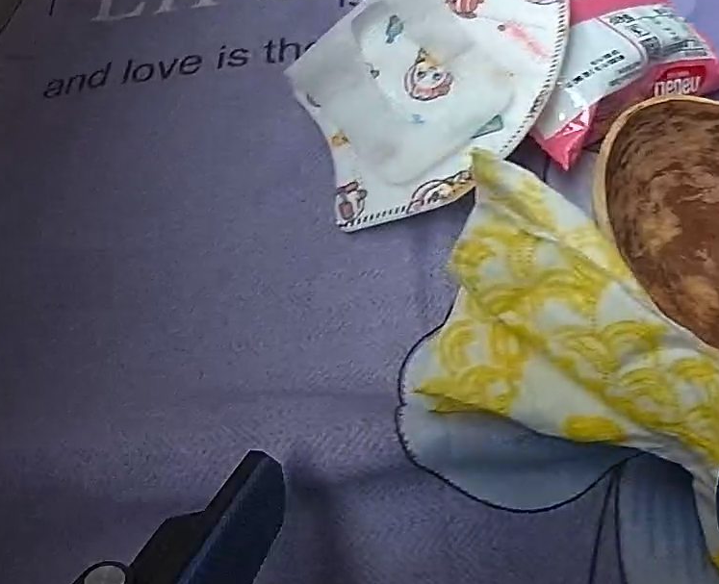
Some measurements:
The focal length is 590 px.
nearer of pixel (x=317, y=214) and the yellow napkin @ (x=591, y=353): The yellow napkin @ (x=591, y=353).
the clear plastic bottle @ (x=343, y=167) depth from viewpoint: No clear plastic bottle in view.
mask position in the image: (x=418, y=84)
pixel (x=361, y=266) distance to camera: 17 cm.
